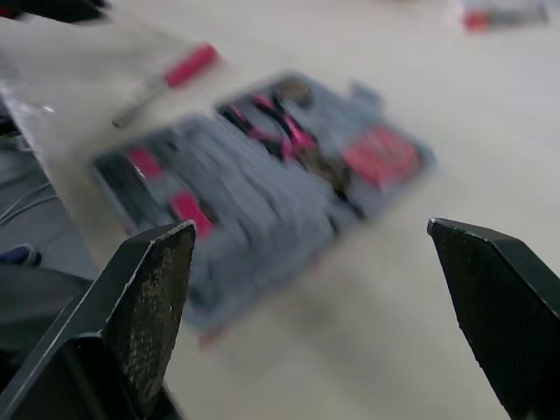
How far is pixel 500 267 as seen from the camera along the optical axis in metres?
0.070

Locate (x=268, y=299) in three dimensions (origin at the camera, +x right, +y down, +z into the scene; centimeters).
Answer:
(-0.8, 5.7, 21.9)

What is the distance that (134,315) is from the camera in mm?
62

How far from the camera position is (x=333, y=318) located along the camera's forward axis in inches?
8.20

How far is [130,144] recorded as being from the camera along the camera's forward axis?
0.999 ft

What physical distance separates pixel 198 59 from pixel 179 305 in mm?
411

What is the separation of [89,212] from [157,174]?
0.196ft

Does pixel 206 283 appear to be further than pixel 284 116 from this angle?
No

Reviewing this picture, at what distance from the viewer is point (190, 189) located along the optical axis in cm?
26.8

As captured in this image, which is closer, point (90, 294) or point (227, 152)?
point (90, 294)

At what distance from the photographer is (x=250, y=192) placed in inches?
10.67

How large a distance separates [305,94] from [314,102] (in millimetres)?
19

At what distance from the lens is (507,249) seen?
0.071 metres

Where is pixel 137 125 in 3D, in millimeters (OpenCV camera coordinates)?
(-146, -88, 350)

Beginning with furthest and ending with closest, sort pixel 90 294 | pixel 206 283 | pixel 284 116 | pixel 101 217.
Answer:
pixel 284 116 > pixel 101 217 > pixel 206 283 > pixel 90 294

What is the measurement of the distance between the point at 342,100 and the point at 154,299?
338 millimetres

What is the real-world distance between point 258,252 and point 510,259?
175mm

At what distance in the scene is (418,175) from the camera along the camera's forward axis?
0.284 metres

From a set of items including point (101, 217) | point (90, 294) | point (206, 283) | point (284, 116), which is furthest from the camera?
point (284, 116)

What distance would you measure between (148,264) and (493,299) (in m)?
0.072

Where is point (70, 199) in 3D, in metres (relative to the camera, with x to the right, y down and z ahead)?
(-0.172, -0.009, 0.279)

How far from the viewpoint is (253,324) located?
208 millimetres

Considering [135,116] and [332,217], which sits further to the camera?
[135,116]
